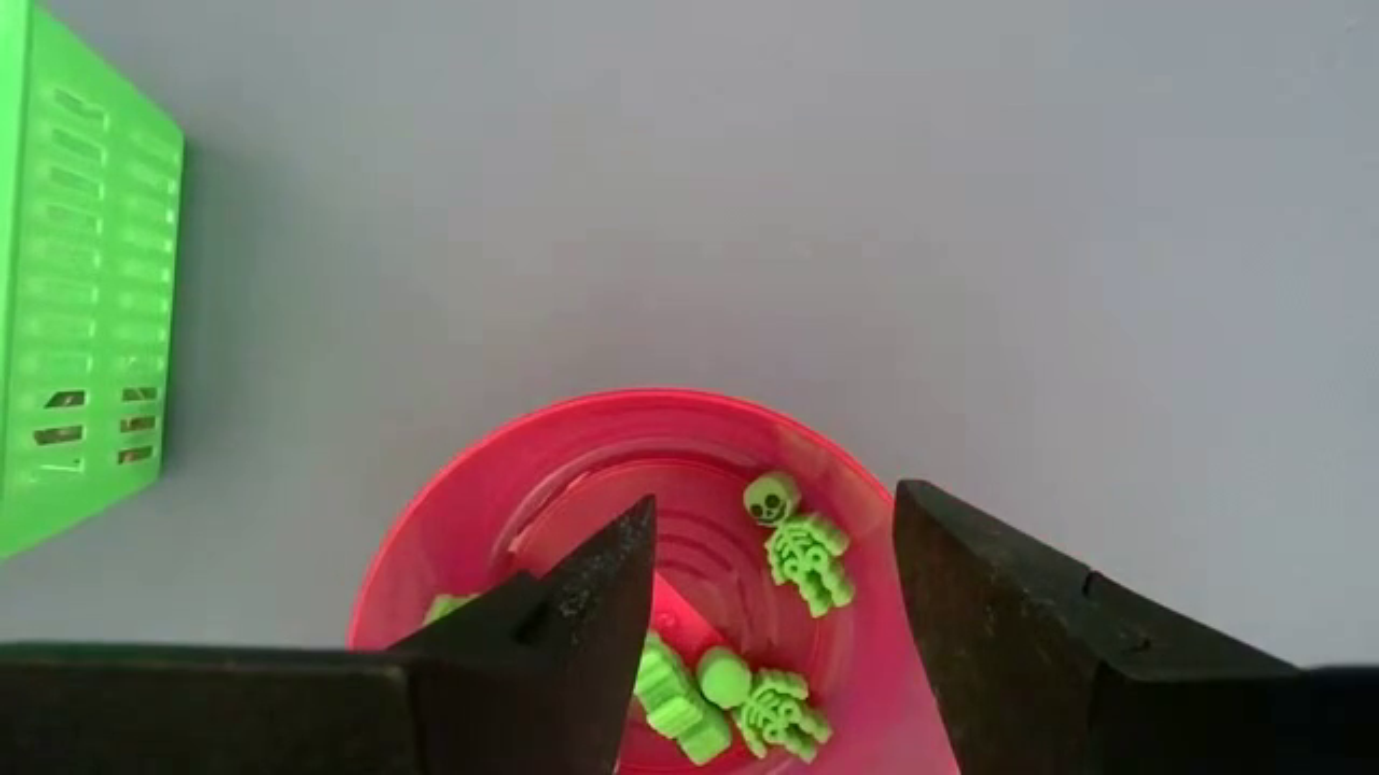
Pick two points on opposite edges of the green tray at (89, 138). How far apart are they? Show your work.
Real size ≈ 9.2 cm
Edge pixels: (91, 50), (91, 513)
Apparent size = 513 − 50 = 463 px
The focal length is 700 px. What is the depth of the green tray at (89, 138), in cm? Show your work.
Depth = focal length × real size / apparent size = 700 × 9.2 / 463 = 13.9 cm
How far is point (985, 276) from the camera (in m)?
0.178
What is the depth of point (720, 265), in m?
0.176
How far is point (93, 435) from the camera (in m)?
0.142
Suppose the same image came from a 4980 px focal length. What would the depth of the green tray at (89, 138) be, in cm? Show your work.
Depth = focal length × real size / apparent size = 4980 × 9.2 / 463 = 99.0 cm
